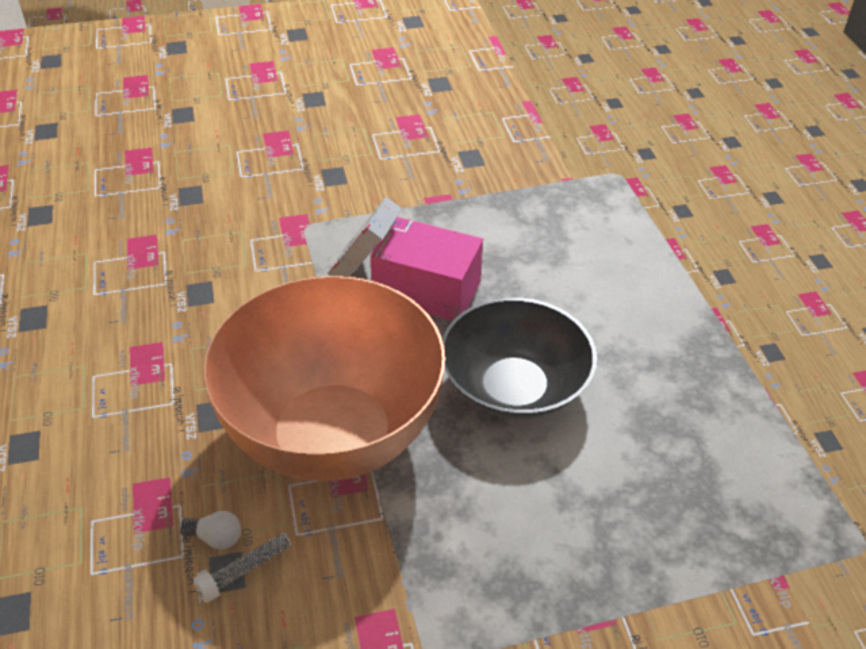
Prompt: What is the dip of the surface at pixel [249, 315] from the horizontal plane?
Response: 84 degrees

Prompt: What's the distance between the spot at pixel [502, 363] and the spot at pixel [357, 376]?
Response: 15.9 cm

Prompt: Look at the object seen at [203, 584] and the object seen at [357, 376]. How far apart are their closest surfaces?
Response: 5.1 cm

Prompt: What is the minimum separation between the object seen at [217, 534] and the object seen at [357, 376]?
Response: 5.3 cm

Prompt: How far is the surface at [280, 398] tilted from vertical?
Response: 49 degrees

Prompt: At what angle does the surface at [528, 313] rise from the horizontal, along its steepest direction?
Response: 64 degrees

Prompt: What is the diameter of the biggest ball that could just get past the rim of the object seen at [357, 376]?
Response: 22.4 cm

